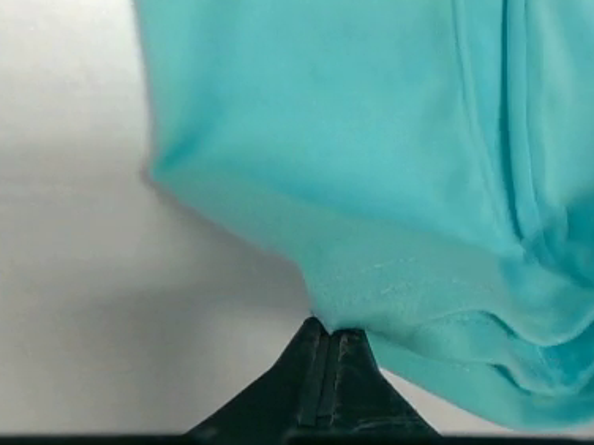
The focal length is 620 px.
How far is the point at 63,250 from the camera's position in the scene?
217 millimetres

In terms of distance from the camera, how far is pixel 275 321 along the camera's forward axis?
0.244 meters

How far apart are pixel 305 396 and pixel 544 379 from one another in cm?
10.3

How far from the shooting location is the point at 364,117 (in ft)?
0.745

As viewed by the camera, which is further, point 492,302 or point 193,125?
point 193,125

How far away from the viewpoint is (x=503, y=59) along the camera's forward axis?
23.2 cm

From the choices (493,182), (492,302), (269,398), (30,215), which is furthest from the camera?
(493,182)

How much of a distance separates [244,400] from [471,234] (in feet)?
0.524

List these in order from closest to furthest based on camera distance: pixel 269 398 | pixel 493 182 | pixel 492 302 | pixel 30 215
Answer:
pixel 269 398 < pixel 492 302 < pixel 30 215 < pixel 493 182

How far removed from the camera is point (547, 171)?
0.784 ft

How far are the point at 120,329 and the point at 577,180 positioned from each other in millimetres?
186

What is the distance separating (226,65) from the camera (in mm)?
213

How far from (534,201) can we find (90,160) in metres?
0.162

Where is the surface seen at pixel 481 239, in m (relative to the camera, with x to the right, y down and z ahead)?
(0.071, 0.006, 0.233)

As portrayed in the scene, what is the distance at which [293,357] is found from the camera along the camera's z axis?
11.3 centimetres

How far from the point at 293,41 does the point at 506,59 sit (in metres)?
0.082

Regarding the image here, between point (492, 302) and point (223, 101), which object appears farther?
point (223, 101)

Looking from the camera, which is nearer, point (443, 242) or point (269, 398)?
point (269, 398)

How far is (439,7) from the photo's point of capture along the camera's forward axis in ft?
0.734

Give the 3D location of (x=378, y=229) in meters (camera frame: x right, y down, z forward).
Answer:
(0.029, 0.003, 0.221)

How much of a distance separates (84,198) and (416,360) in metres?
0.122

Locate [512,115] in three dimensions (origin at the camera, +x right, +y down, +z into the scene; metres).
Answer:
(0.083, -0.041, 0.234)

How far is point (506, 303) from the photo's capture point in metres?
0.177
